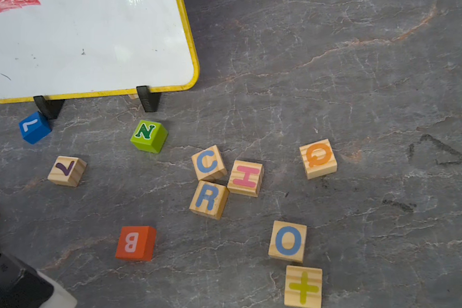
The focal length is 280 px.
The blue block at (34, 127) is the target; the vertical direction the orange block at (136, 242) needs to travel in the image is up.
In this shot, the vertical image direction of the orange block at (136, 242) with respect to the green block at (150, 134) is down.
In the photo, the blue block at (34, 127) appears, relative to the green block at (150, 134), more to the left.
Left/right direction to push the blue block at (34, 127) to the orange block at (136, 242): right.
